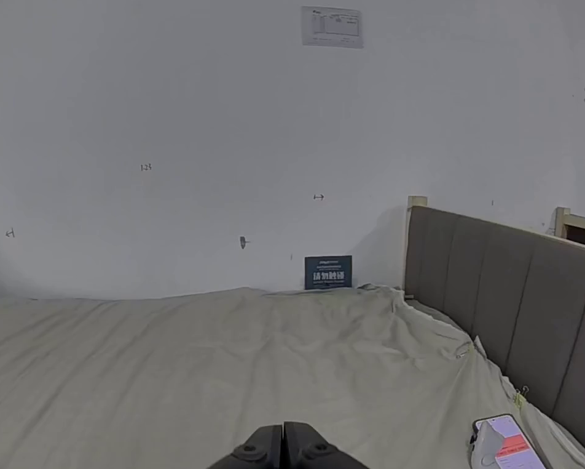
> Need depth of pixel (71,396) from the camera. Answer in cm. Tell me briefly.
54.6 centimetres.
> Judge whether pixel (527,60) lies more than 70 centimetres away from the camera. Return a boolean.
true
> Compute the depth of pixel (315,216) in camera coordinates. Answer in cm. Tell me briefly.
Looks like 125.0 centimetres.
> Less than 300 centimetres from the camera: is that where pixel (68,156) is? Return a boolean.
true
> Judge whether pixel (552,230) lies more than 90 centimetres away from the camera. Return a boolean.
true
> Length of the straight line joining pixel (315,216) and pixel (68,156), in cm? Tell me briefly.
Straight line: 95.5 centimetres.
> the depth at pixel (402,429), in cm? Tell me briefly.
The camera is 48.5 centimetres from pixel (402,429).
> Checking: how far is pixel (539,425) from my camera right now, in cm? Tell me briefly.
About 41.4 centimetres.
